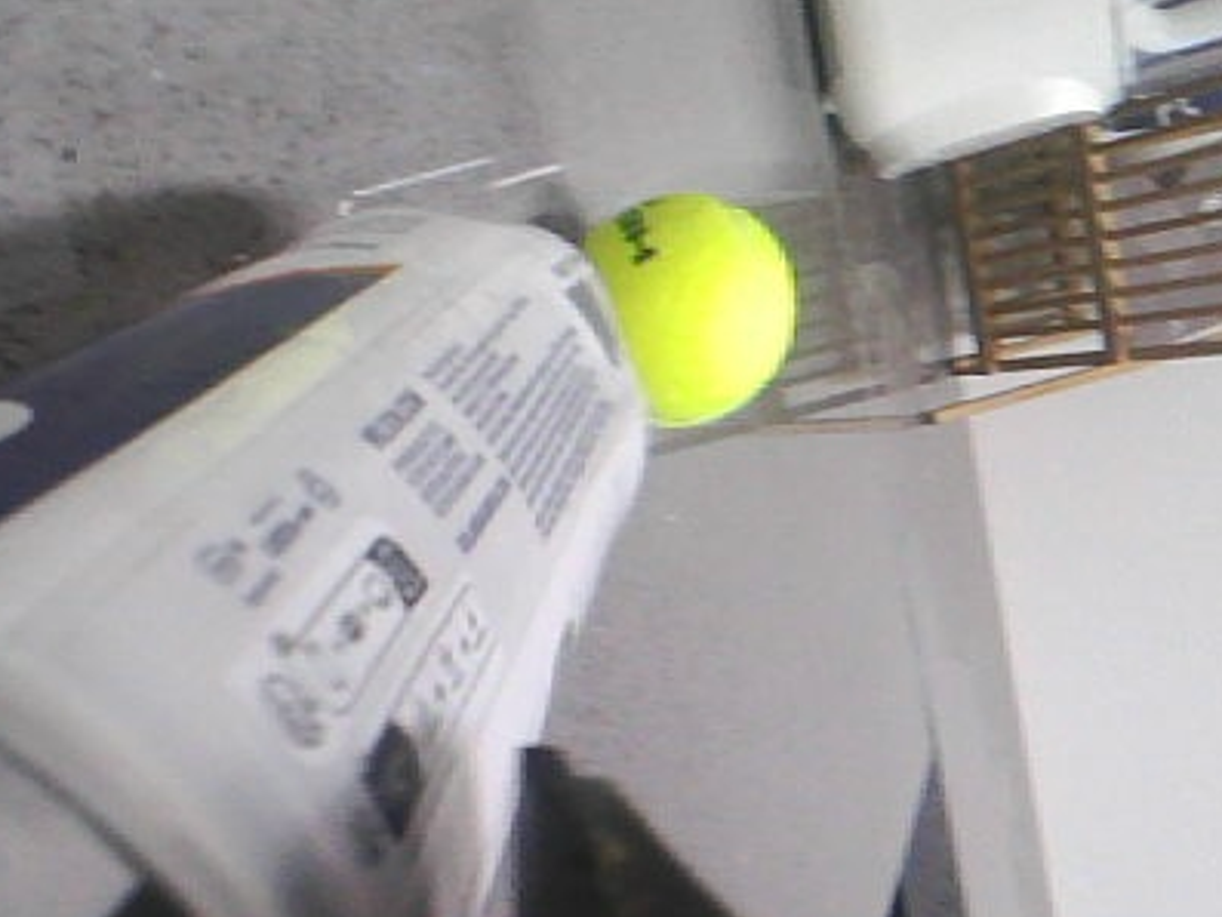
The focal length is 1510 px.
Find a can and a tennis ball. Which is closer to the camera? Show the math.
Can: at (29, 890), depth ≈ 16.4 cm
Tennis ball: at (694, 269), depth ≈ 39.4 cm
Comparison: 16.4 < 39.4
Closer: can
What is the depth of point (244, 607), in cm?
10.9
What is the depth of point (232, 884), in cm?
9.2
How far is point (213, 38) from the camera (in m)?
0.27
